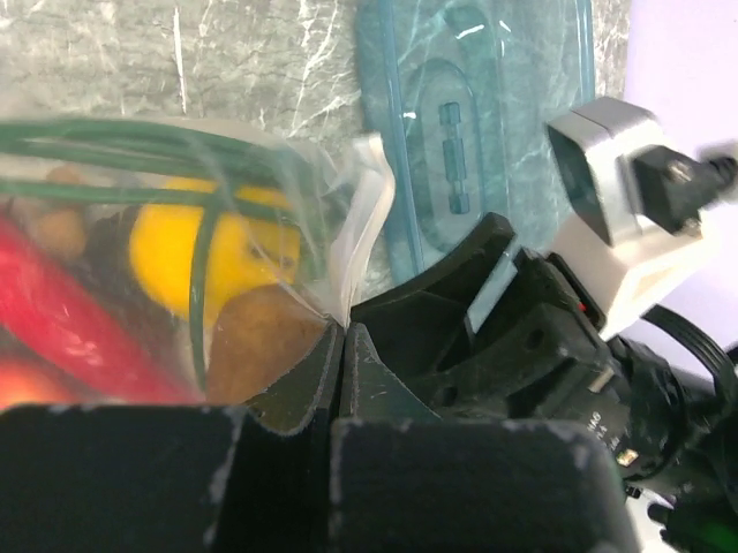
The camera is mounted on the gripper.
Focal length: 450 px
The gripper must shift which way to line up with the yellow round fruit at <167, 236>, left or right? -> left
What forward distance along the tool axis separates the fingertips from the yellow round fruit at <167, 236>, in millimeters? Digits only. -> 109
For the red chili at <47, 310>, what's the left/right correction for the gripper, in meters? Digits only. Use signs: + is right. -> -0.169
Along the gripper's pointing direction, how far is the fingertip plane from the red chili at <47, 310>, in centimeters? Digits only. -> 5.8
